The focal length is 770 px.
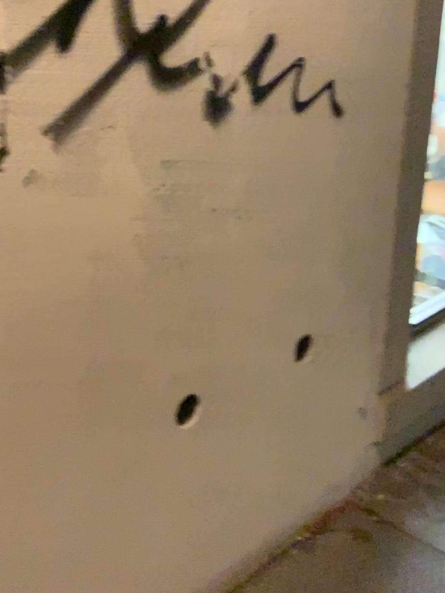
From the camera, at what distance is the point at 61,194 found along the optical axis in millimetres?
1213

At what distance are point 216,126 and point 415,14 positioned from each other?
75cm

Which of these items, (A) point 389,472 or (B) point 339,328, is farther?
(A) point 389,472

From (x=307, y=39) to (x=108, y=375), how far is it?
31.4 inches

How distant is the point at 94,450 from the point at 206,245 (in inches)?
17.5

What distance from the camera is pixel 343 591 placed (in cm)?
188

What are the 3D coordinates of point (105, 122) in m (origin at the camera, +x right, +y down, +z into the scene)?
(-0.19, -0.29, 1.24)

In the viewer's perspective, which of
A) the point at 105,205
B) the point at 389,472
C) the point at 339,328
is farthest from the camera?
the point at 389,472

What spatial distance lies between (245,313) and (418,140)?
2.47 feet

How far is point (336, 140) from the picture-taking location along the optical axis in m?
1.77

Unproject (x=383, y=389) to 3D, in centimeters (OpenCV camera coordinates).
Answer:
(46, 27, 229)

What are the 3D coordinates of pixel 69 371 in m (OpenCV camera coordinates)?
(-0.27, 0.13, 1.34)

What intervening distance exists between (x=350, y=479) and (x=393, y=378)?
31cm

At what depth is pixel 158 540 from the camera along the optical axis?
1.67 meters

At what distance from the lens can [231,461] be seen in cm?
181

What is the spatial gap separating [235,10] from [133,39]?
10.1 inches

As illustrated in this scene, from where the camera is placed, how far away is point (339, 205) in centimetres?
186

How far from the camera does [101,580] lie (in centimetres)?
156

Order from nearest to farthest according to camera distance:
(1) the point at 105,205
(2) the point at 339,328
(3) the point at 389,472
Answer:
1. (1) the point at 105,205
2. (2) the point at 339,328
3. (3) the point at 389,472

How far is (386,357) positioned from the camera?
2.26m

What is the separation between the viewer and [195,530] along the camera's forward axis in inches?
69.5
